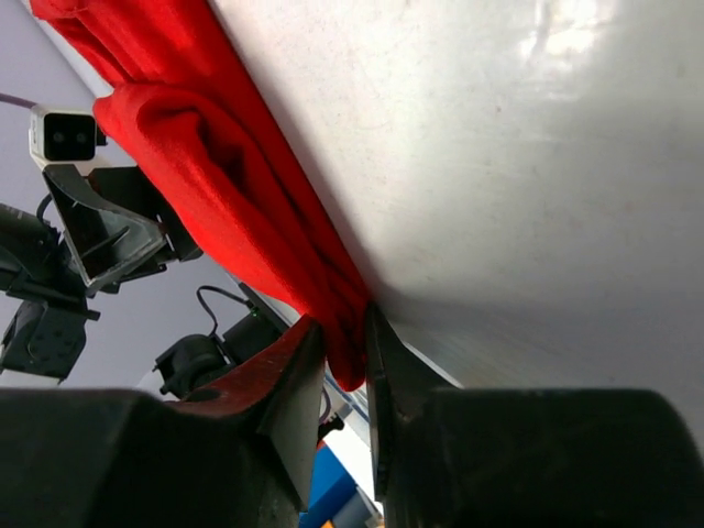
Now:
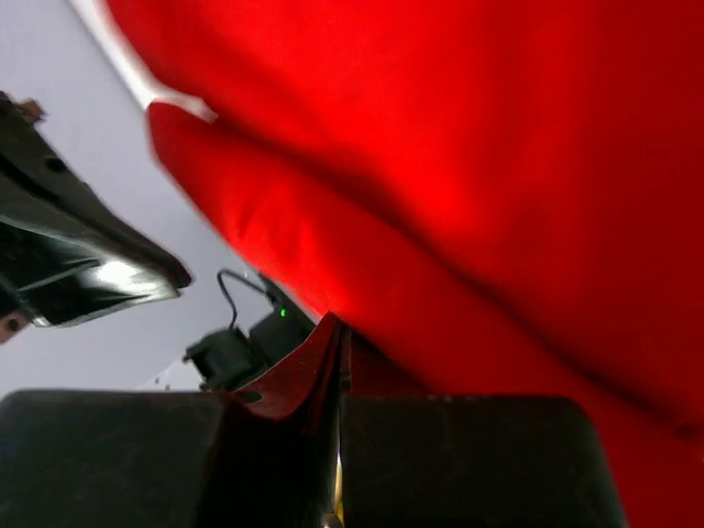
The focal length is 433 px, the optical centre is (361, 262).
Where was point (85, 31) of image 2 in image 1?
[82, 85]
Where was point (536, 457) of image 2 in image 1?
on the gripper
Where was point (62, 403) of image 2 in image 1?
on the gripper
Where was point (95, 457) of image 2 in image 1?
on the gripper
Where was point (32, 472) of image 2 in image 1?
on the gripper
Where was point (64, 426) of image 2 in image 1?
on the gripper
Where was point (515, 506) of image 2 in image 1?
on the gripper
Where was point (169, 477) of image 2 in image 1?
on the gripper
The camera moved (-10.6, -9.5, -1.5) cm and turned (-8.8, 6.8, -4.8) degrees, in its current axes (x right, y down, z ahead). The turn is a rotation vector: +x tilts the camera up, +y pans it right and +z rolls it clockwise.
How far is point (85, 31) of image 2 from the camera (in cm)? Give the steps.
Same point in image 1: (82, 85)
Lens distortion: small
Without the rotation = (82, 85) rotated by (8.8, -6.8, 4.8) degrees = (-5, -51)
Parallax in x = -5 − 85 = -90 px
Pixels from centre = -5 − 361 = -366 px
Depth = (focal length × move right − pixels from centre × move ahead) ÷ parallax = (433 × (-10.6) − (-366) × (-1.5)) ÷ (-90) = (-4589.8 − 549) ÷ (-90) = -5138.8 ÷ (-90) = 57.1 cm
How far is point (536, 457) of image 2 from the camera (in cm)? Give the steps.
Same point in image 1: it moves with the camera, so can't triangulate
Depth by eye ≈ 3.0 cm
